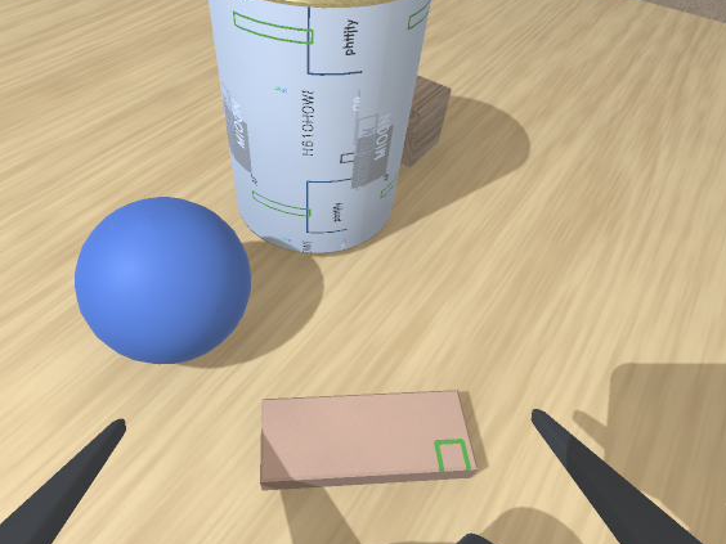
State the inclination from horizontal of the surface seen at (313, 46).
90 degrees.
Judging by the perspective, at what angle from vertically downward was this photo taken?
40 degrees.
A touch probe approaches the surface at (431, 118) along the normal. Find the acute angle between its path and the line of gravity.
90 degrees.
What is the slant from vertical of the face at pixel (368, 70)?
0 degrees.
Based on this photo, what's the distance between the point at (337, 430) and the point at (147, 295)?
7 cm.
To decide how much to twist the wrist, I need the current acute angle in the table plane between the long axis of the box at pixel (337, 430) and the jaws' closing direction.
3 degrees.
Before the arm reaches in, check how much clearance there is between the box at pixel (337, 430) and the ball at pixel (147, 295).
2 cm.
